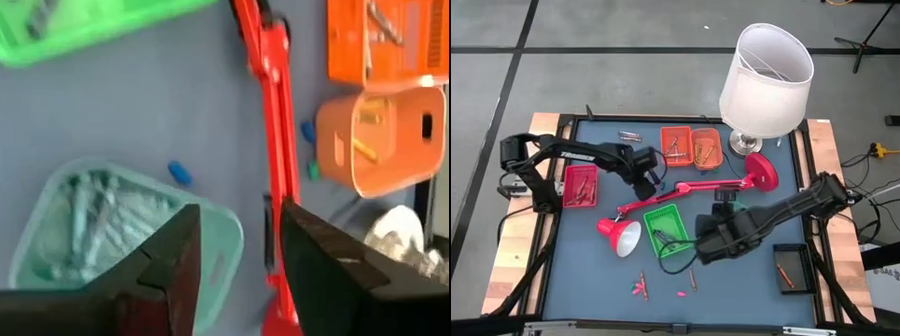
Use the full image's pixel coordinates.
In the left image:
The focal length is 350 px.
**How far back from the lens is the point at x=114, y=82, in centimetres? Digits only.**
27.0

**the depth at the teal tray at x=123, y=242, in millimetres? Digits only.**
285

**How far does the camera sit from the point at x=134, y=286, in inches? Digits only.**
2.3

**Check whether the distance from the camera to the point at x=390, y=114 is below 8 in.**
No.

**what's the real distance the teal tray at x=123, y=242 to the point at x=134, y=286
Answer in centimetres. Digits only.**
23.9

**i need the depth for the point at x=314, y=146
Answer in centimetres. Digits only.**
39.0

